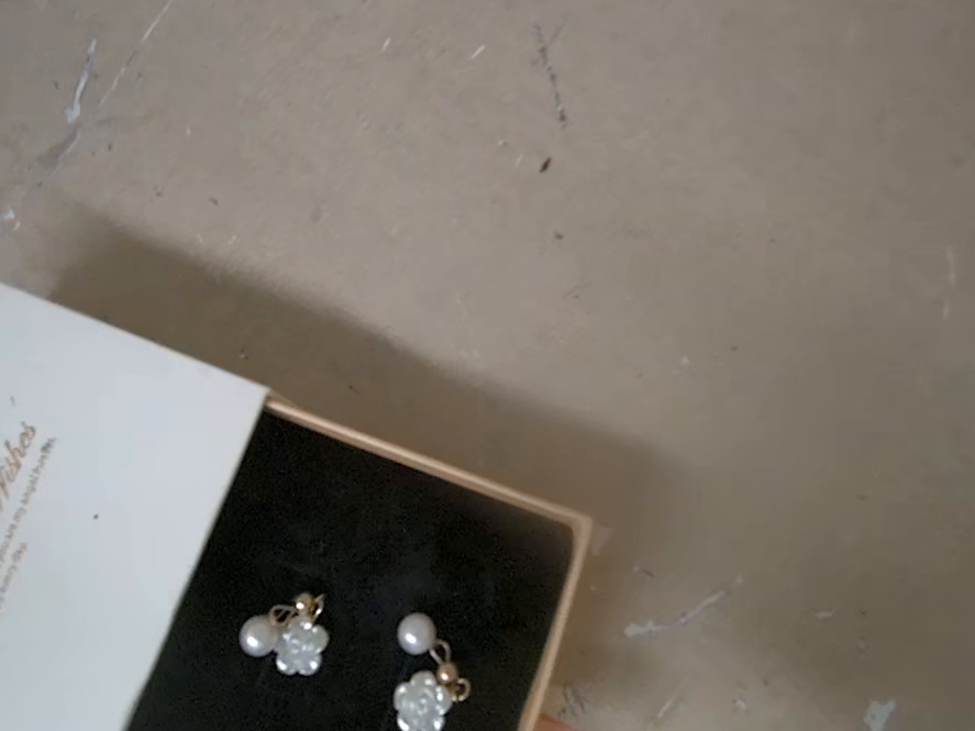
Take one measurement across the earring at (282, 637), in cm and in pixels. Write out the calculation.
True size ≈ 1.8 cm
Edge pixels: (239, 644), (327, 630)
Apparent size = √((327 - 239)² + (644 - 630)²) = 89 px
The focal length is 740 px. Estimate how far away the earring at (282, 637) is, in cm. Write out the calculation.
Distance from the camera = focal length × true size / apparent size = 740 × 1.8 / 89 = 15.0 cm
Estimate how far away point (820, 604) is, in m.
0.172
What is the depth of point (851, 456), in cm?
17.7
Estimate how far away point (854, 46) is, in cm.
19.5
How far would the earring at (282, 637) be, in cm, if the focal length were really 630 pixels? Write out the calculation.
Distance from the camera = focal length × true size / apparent size = 630 × 1.8 / 89 = 12.7 cm
